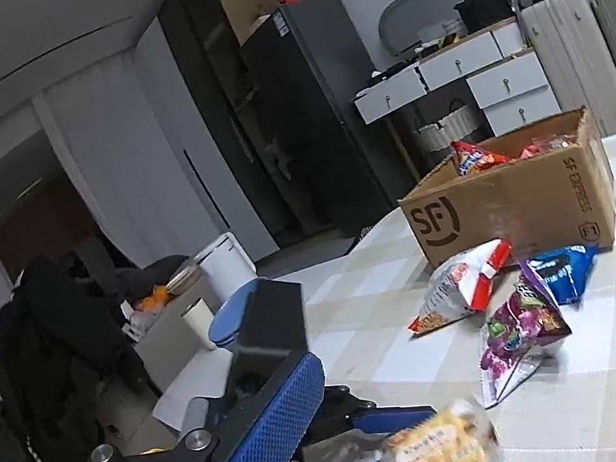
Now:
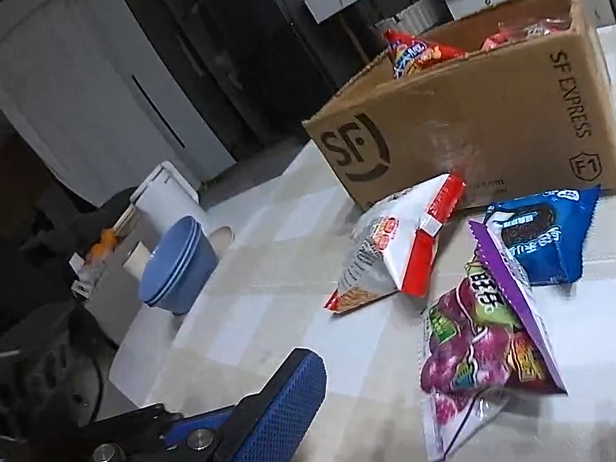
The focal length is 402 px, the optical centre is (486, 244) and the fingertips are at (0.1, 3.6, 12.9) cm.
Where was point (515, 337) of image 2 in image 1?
[543, 311]
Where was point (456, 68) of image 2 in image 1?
[506, 169]
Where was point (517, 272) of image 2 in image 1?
[545, 289]
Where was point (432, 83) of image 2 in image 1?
[491, 178]
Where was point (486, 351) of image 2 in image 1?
[527, 320]
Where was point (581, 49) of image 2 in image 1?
[582, 156]
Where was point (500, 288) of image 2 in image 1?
[536, 290]
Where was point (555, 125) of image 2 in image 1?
[569, 205]
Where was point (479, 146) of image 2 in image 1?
[520, 221]
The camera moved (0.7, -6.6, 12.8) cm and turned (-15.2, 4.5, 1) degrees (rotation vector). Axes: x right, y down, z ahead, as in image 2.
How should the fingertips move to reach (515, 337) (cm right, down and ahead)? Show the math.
In image 1: (543, 311)
Lens distortion: small
With the camera's turn undone = (543, 311) rotated by (15.2, -4.5, -1) degrees = (511, 203)
Parallax in y = 203 - 337 = -134 px
Pixels from centre = 203 - 244 = -41 px
Depth = (focal length × move down - pixels from centre × move ahead) / parallax = (402 × (-6.6) - (-41) × 12.8) / (-134) = (-2653.2 - (-524.8)) / (-134) = -2128.4 / (-134) = 15.9 cm
Right of the camera = (x - centre x) × depth / focal length = (515 - 486) × 15.9 / 402 = 1.1 cm
Down from the camera = (y - centre y) × depth / focal length = (337 - 244) × 15.9 / 402 = 3.7 cm
Offset = (right, down, depth) - fingertips = (1.1, 3.7, 15.9) - (0.1, 3.6, 12.9) = (1.0, 0.1, 3.0) cm
Between the fingers? no
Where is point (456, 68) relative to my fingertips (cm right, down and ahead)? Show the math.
In image 1: (506, 169)
Lens distortion: too large to triangulate
Depth ≈ 22.0 cm
Right of the camera ≈ -1.8 cm
Down from the camera ≈ -10.3 cm
Offset = (right, down, depth) - fingertips = (-1.8, -10.3, 22.0) - (0.1, 3.6, 12.9) = (-1.9, -13.9, 9.1) cm
Between the fingers? no
